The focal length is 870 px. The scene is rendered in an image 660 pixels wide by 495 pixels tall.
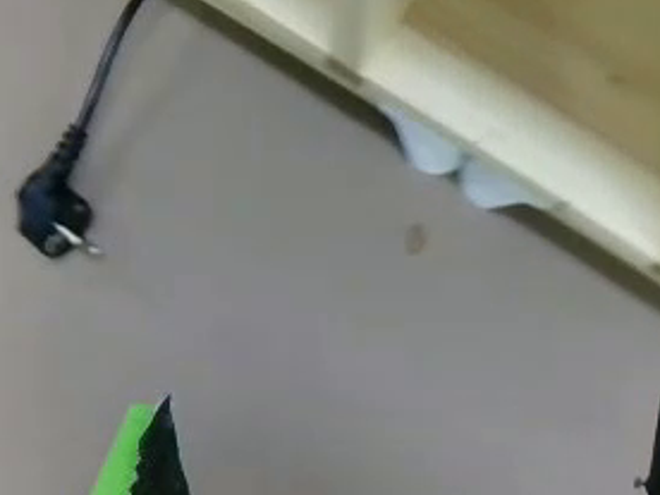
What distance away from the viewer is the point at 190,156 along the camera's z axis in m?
0.473

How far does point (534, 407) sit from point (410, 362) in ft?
0.230

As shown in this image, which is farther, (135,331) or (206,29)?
(206,29)

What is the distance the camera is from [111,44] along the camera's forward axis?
0.485 metres

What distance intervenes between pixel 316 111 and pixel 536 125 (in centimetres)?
13.2

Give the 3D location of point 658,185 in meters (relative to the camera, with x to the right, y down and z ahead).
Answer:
(0.161, -0.029, 0.403)

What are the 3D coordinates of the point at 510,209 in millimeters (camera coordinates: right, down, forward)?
(99, -21, 470)

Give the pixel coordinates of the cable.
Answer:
(106, 77)

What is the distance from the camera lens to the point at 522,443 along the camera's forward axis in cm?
43.7

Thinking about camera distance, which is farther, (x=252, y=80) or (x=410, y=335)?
(x=252, y=80)

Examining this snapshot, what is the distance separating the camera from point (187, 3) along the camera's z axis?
0.497m

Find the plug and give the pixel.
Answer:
[58,218]

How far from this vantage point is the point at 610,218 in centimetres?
39.7

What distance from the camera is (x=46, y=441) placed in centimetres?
43.0

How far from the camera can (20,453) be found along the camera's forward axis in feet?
1.406

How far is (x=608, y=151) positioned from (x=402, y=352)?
5.81 inches

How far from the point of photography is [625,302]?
45.8 cm

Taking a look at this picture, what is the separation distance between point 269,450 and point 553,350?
15.9 centimetres
